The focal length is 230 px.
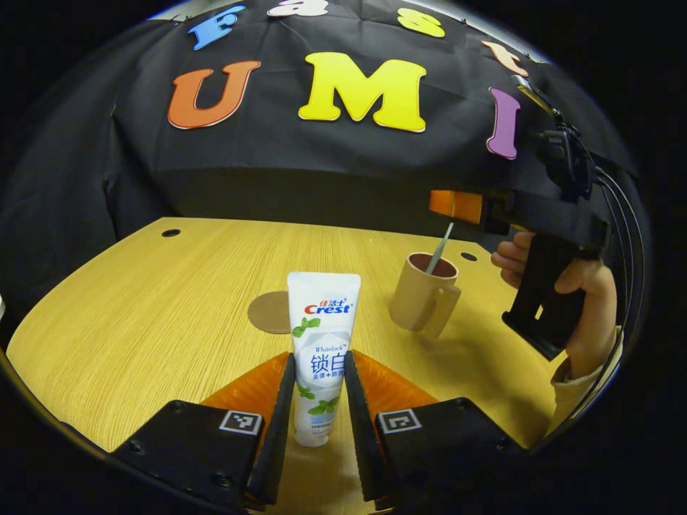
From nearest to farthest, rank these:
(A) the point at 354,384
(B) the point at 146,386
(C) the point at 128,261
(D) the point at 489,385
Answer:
(A) the point at 354,384, (B) the point at 146,386, (D) the point at 489,385, (C) the point at 128,261

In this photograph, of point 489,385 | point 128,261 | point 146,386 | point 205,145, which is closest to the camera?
point 146,386

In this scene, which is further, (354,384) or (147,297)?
(147,297)

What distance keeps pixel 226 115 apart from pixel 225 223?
36.9 cm

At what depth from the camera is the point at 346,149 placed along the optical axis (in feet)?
1.809

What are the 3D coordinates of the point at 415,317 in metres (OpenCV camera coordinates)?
(0.103, 0.095, 0.303)

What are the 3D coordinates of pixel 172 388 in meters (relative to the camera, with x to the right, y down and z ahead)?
(-0.191, 0.170, 0.163)

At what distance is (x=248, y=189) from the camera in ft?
1.891

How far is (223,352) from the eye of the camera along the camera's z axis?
230mm

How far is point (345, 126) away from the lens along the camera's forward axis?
519 millimetres

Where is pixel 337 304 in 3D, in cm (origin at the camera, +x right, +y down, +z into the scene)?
(-0.3, 2.8, 11.9)

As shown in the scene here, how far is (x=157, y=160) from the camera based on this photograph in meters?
0.468

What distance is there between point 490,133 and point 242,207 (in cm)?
83.0

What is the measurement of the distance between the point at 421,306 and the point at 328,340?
0.207m

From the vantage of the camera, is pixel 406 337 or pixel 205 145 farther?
pixel 205 145

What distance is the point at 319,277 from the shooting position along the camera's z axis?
0.380 ft

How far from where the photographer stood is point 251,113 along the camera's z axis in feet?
1.529

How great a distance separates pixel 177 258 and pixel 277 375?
0.442 m

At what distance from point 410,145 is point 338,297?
0.610 meters

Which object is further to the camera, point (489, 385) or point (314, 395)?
point (489, 385)

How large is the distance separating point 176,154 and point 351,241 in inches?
23.55

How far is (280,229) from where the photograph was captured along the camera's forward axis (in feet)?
1.998

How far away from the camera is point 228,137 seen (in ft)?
1.604
